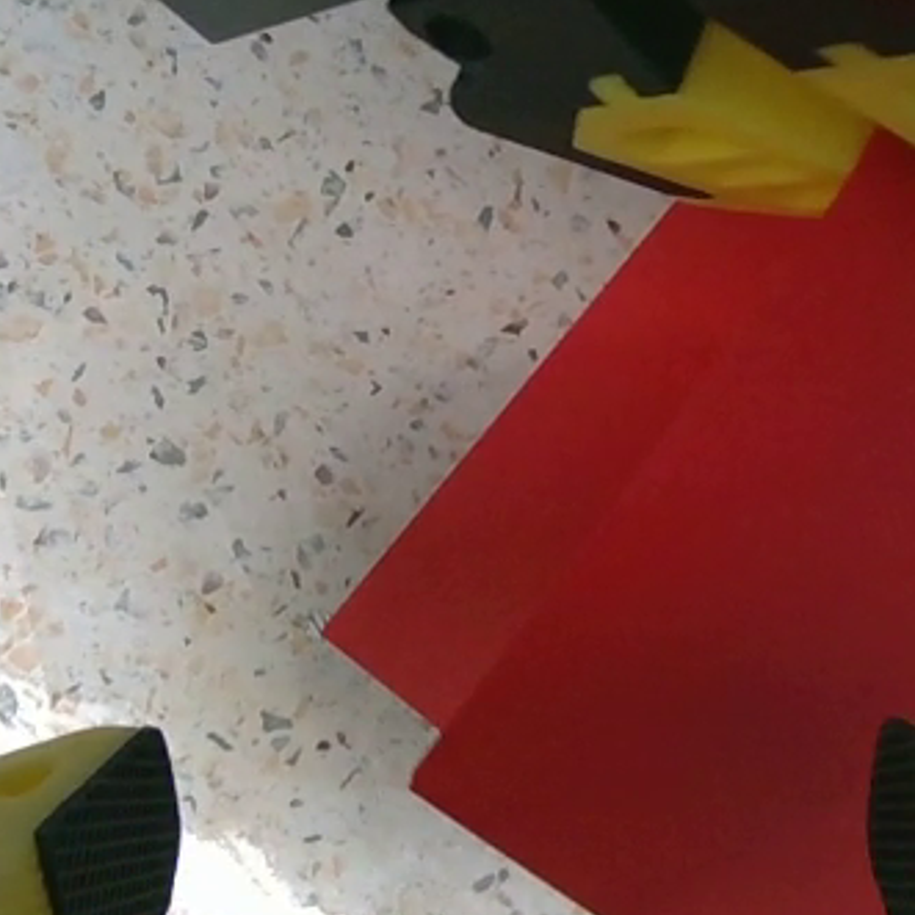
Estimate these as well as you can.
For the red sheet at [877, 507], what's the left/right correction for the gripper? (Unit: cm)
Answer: right by 4.2
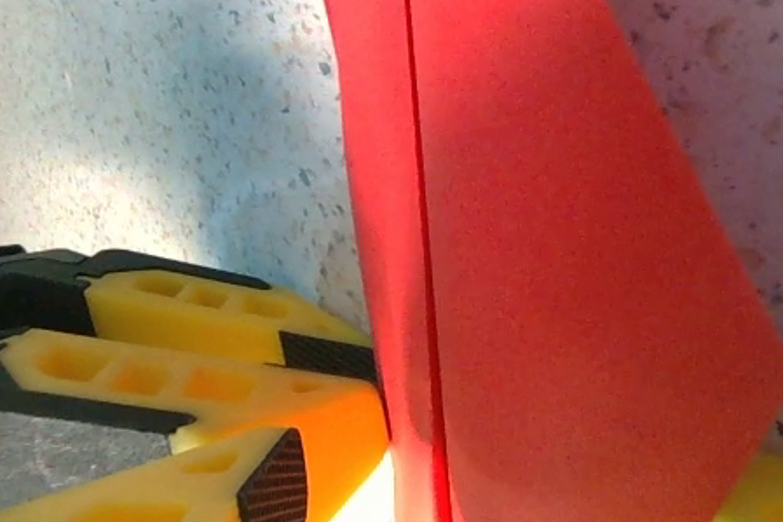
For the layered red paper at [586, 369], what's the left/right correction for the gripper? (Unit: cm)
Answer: right by 1.4
